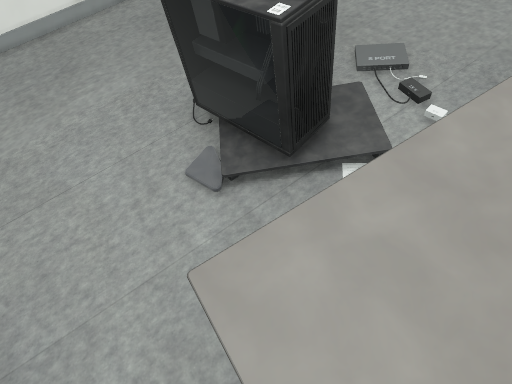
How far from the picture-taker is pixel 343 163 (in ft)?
3.642

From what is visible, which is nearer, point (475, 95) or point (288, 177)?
point (288, 177)

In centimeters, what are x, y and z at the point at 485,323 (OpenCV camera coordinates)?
(13.3, 7.6, 19.5)

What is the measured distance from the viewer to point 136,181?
3.870 ft

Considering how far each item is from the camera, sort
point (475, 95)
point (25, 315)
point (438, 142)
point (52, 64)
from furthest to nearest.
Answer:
point (52, 64) > point (475, 95) > point (25, 315) > point (438, 142)

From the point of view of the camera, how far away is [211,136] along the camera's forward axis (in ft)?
4.150

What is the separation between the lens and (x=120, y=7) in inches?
79.38

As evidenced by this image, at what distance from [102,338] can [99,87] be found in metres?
1.141

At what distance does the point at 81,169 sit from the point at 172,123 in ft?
1.242

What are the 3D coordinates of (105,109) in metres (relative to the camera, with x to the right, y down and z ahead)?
(-0.647, -0.355, 1.446)

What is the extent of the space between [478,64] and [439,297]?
1453 millimetres

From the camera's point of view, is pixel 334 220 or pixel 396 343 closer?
pixel 396 343

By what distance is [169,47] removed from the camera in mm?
1677

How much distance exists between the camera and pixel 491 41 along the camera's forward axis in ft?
4.546

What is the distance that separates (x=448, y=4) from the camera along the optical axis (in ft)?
5.208

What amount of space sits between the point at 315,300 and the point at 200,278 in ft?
0.260

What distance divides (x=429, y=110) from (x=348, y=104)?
10.96 inches

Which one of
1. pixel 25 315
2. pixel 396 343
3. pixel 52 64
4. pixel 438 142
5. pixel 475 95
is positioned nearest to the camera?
pixel 396 343

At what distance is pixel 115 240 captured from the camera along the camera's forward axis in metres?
1.046

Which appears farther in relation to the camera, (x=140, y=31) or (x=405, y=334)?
(x=140, y=31)

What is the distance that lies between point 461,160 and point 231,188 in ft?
2.884

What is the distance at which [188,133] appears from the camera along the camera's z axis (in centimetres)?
129.1

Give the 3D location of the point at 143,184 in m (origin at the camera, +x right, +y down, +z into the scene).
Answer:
(-0.391, -0.026, 1.167)
